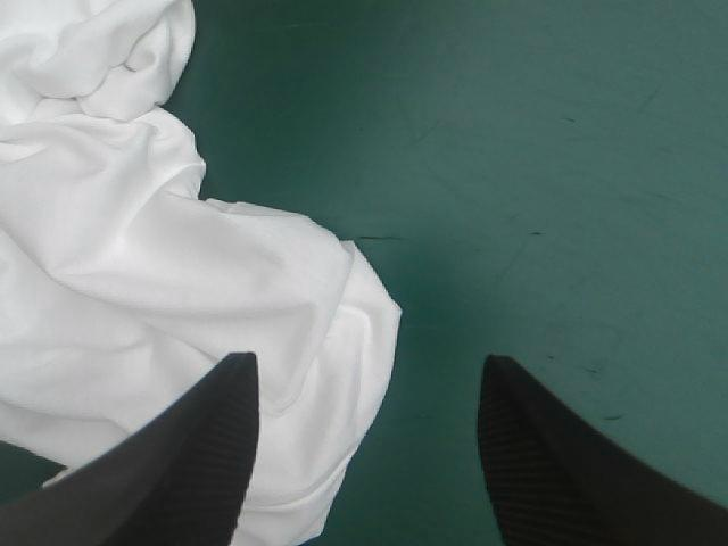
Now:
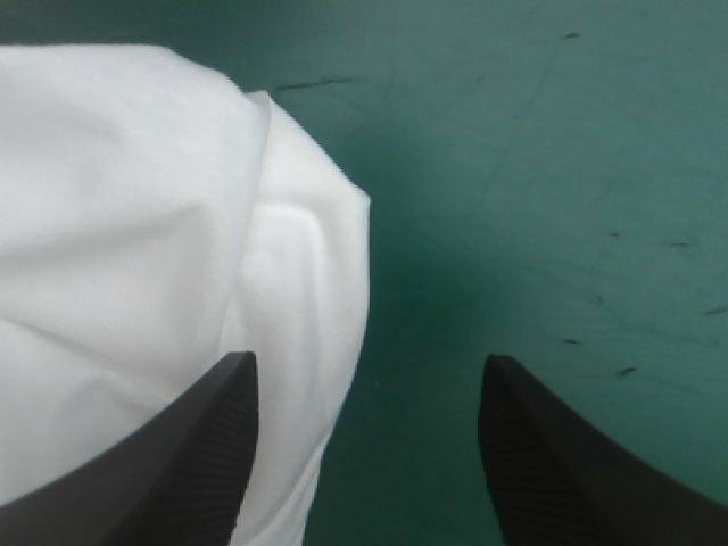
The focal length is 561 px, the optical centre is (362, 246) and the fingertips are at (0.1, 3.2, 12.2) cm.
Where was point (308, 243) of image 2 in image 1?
[362, 331]
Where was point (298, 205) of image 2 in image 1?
[361, 309]
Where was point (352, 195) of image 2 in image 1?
[391, 307]
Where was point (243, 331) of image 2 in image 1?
[318, 375]
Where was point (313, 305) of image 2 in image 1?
[359, 367]
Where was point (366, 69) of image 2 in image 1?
[411, 233]
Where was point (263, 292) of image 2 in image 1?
[333, 355]
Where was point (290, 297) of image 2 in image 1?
[347, 360]
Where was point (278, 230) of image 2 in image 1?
[347, 321]
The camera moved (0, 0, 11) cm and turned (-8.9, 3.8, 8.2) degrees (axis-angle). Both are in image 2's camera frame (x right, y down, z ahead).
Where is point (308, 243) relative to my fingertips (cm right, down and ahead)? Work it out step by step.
In image 1: (362, 331)
Lens distortion: small
Corrected for the turn = (362, 331) rotated by (8.9, -3.8, -8.2) degrees = (331, 245)
Disparity in x = 331 − 308 = 23 px
Pixels from centre = 331 − 362 = -31 px
Depth = (focal length × move right − pixels from centre × move ahead) ÷ disparity = (561 × 0 − (-31) × 11) ÷ 23 = (0 − (-341)) ÷ 23 = 341 ÷ 23 = 14.8 cm
Right of the camera = (x − centre x) × depth ÷ focal length = (308 − 362) × 14.8 ÷ 561 = -1.4 cm
Down from the camera = (y − centre y) × depth ÷ focal length = (243 − 246) × 14.8 ÷ 561 = -0.1 cm
Offset = (right, down, depth) − fingertips = (-1.4, -0.1, 14.8) − (0.1, 3.2, 12.2) = (-1.5, -3.3, 2.6) cm
Is that point where the fingertips would close? no
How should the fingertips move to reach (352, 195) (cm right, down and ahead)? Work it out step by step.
In image 1: (391, 307)
Lens distortion: small, but there's too little parallax to triangulate reliably
Depth ≈ 15.1 cm
Right of the camera = (x − centre x) × depth ÷ focal length = (352 − 362) × 15.1 ÷ 561 = -0.3 cm
Down from the camera = (y − centre y) × depth ÷ focal length = (195 − 246) × 15.1 ÷ 561 = -1.4 cm
Offset = (right, down, depth) − fingertips = (-0.3, -1.4, 15.1) − (0.1, 3.2, 12.2) = (-0.4, -4.6, 2.9) cm
Is that point where the fingertips would close? no
